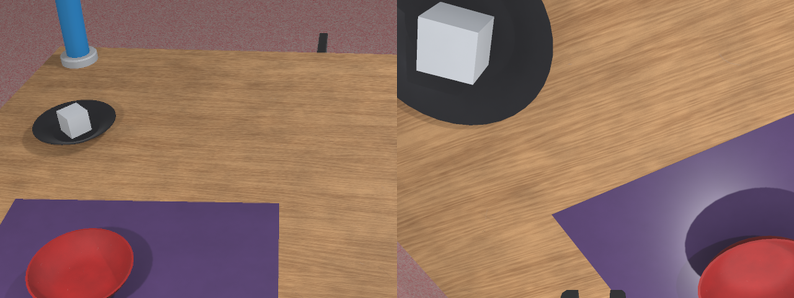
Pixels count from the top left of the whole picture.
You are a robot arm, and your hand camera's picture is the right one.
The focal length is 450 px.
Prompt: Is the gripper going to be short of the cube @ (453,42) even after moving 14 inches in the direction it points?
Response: no

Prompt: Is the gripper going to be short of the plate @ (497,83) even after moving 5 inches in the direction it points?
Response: yes

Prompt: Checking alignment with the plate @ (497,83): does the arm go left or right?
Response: left

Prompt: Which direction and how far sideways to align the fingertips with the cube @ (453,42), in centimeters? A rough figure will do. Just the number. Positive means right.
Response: -13

